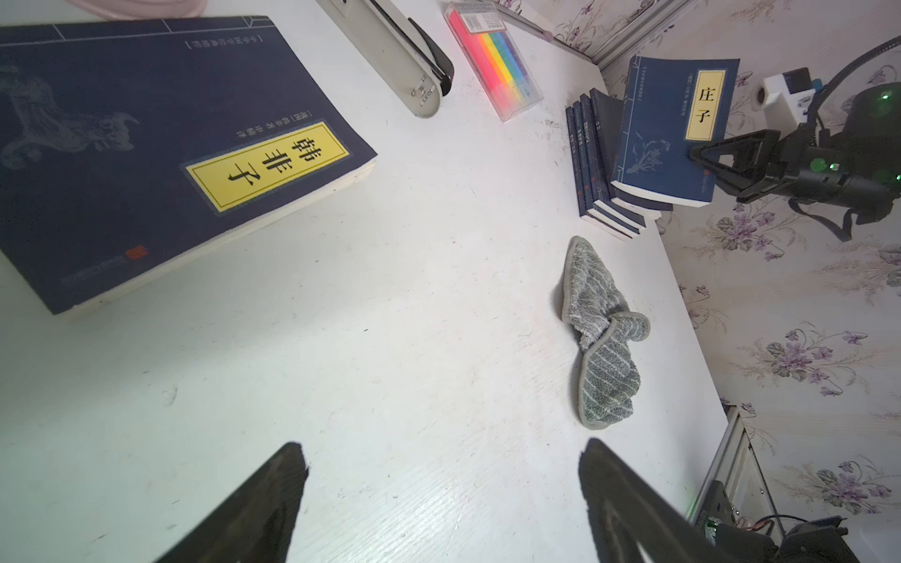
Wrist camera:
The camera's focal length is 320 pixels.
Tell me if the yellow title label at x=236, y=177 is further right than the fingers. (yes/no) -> no
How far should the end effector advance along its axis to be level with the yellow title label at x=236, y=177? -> 0.131 m
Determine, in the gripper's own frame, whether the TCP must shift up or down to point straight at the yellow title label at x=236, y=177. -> up
